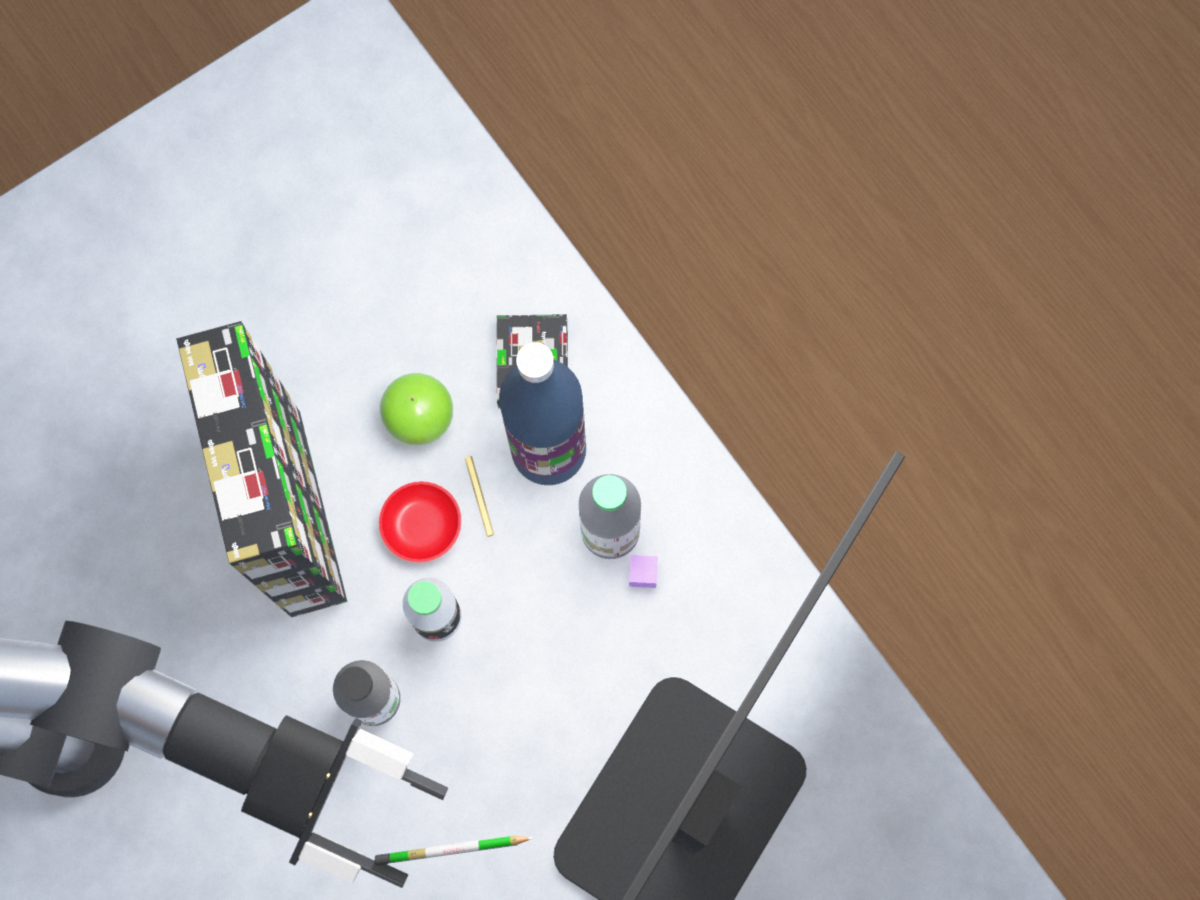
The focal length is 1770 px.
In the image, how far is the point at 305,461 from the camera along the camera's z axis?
5.616 feet

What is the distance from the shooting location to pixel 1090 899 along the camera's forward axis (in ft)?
8.002

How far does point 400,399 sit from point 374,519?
0.420 ft

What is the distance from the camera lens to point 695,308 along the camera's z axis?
8.719ft

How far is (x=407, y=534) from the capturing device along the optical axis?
5.760 feet

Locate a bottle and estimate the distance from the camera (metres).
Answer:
(432, 609), 1.624 metres

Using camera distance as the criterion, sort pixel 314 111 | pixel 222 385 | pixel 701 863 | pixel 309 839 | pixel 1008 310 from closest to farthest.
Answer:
pixel 309 839 < pixel 222 385 < pixel 701 863 < pixel 314 111 < pixel 1008 310

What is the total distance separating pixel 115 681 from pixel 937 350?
5.228 ft

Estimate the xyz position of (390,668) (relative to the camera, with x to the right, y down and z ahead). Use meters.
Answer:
(-0.204, 0.213, 1.727)

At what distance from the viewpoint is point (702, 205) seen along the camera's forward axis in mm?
2698

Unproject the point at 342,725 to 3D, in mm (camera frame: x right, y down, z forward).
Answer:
(-249, 267, 1714)

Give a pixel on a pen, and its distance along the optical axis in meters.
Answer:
(450, 849), 1.369 meters

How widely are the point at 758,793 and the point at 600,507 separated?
32.4 cm

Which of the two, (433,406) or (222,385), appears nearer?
(222,385)

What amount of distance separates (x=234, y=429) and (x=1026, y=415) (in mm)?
1462

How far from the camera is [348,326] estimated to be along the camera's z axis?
1814 millimetres

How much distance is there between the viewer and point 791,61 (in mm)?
2756

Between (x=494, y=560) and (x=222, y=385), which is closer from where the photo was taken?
(x=222, y=385)

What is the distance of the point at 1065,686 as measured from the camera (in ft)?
8.241
